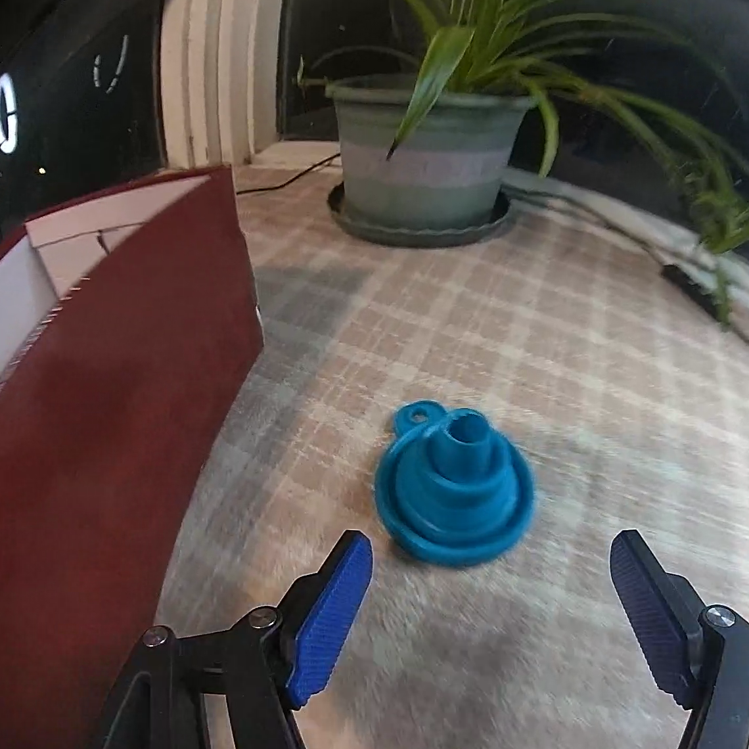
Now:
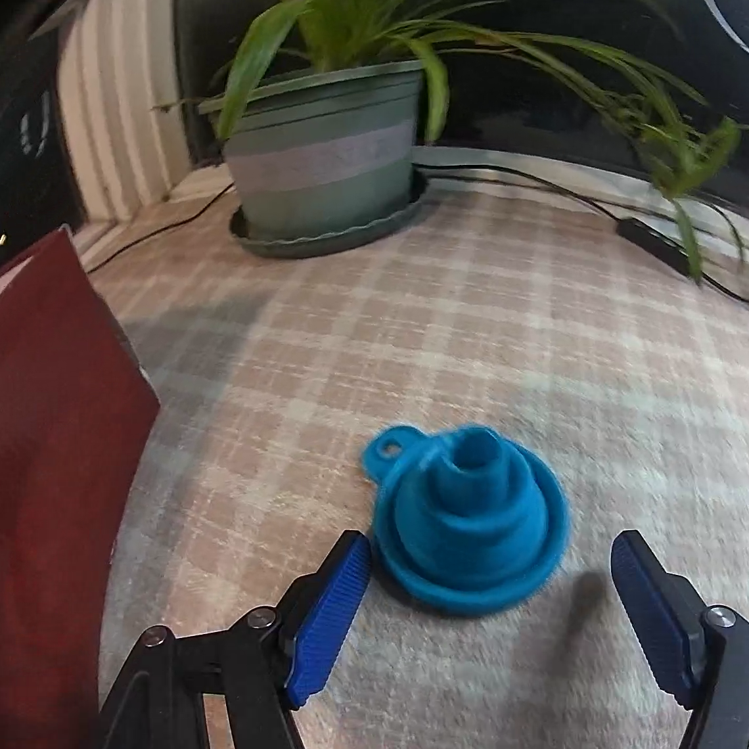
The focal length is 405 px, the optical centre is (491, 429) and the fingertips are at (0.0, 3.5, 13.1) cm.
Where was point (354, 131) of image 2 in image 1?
[468, 149]
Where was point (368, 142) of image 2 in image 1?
[477, 160]
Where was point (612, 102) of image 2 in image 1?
[678, 166]
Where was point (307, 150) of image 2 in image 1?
[426, 155]
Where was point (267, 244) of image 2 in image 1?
[367, 227]
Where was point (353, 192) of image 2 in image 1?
[454, 199]
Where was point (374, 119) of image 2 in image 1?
[484, 142]
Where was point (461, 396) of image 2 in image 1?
[537, 384]
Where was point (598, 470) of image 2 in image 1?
[633, 456]
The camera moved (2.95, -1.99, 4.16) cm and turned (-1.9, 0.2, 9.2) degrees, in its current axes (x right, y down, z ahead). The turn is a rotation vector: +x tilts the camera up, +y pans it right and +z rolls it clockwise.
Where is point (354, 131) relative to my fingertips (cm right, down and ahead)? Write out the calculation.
Match in image 1: (468, 149)
Lens distortion: too large to triangulate
Depth by eye ≈ 16.7 cm
Right of the camera ≈ -7.5 cm
Down from the camera ≈ -16.3 cm
Offset = (right, down, depth) - fingertips = (-7.5, -16.3, 16.7) - (0.0, 3.5, 13.1) = (-7.5, -19.8, 3.6) cm
Would closing now pinch that exact spot? no
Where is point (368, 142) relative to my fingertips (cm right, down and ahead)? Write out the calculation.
Match in image 1: (477, 160)
Lens distortion: too large to triangulate
Depth by eye ≈ 17.9 cm
Right of the camera ≈ -6.9 cm
Down from the camera ≈ -16.3 cm
Offset = (right, down, depth) - fingertips = (-6.9, -16.3, 17.9) - (0.0, 3.5, 13.1) = (-6.9, -19.8, 4.8) cm
Would closing now pinch that exact spot? no
